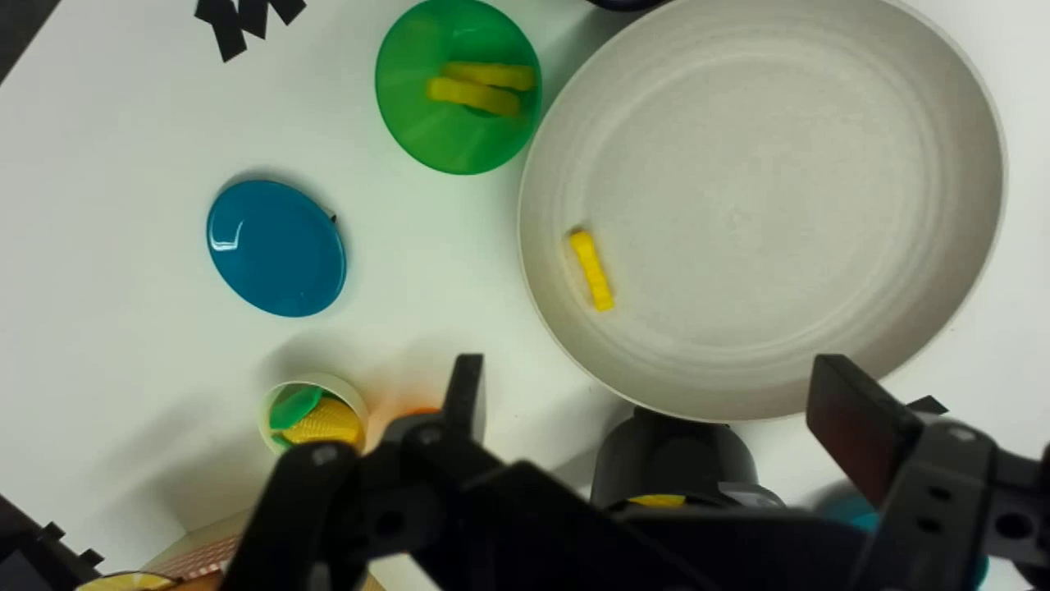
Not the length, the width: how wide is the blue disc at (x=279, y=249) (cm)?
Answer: approx. 9.9 cm
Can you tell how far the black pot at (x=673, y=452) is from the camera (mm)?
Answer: approx. 373 mm
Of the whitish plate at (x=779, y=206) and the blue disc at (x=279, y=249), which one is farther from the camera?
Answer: the blue disc
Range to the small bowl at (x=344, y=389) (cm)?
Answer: approx. 42.3 cm
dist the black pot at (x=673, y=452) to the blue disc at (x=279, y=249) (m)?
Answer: approx. 0.286 m
